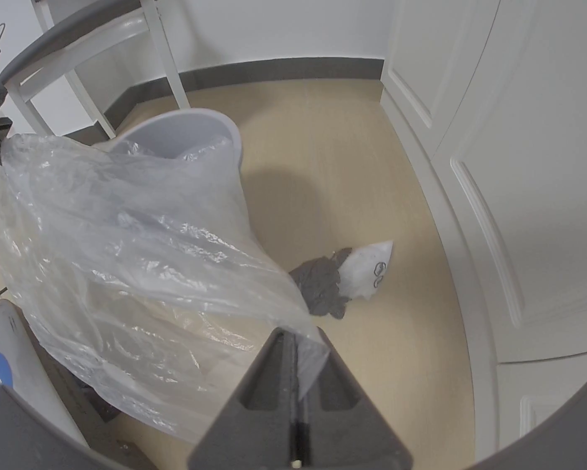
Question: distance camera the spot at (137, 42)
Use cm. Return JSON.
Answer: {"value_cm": 53}

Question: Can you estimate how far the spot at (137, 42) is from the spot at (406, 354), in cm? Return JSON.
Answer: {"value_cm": 126}

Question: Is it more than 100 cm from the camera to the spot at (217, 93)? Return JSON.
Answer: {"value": false}

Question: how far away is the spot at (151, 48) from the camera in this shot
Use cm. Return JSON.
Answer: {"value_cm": 57}

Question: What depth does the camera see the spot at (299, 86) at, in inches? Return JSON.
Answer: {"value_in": 28}

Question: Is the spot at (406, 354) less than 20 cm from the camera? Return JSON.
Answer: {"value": false}

